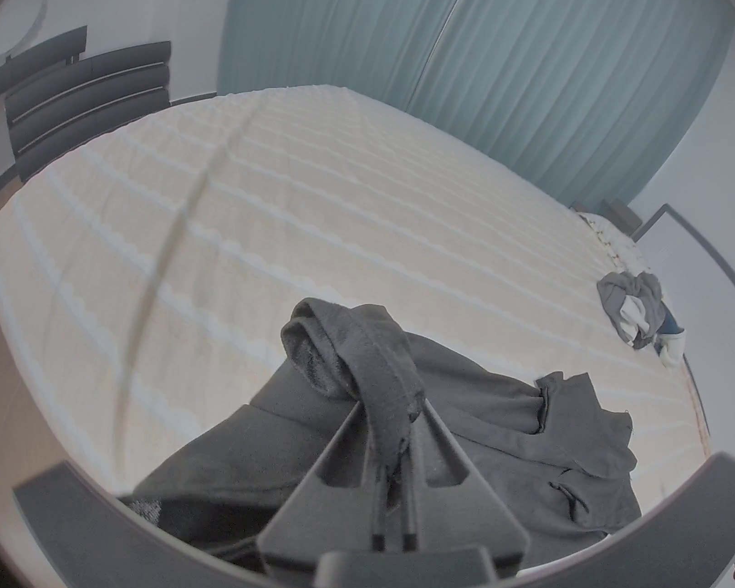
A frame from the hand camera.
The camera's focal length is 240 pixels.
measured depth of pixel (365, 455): 61 mm
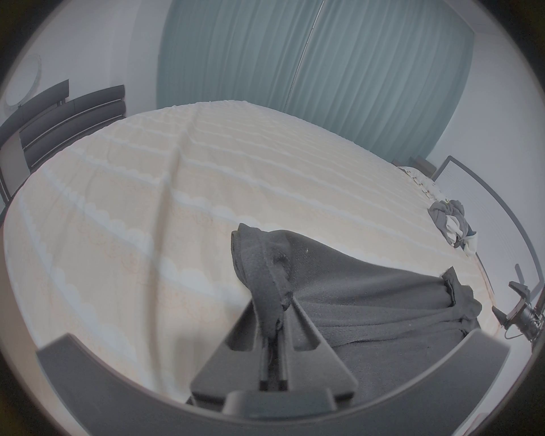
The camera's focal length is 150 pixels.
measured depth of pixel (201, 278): 103 mm
